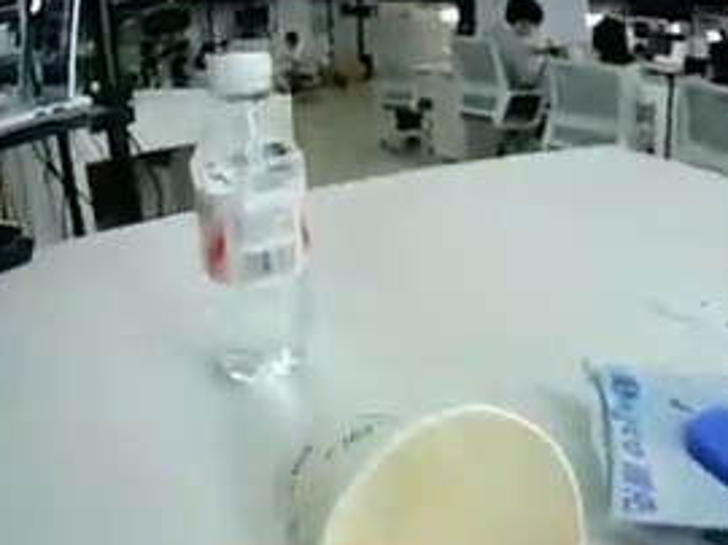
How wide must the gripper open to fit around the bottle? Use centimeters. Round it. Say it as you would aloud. five centimetres
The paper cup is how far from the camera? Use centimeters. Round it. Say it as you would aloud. twelve centimetres
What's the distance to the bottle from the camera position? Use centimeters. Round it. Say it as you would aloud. twenty-seven centimetres
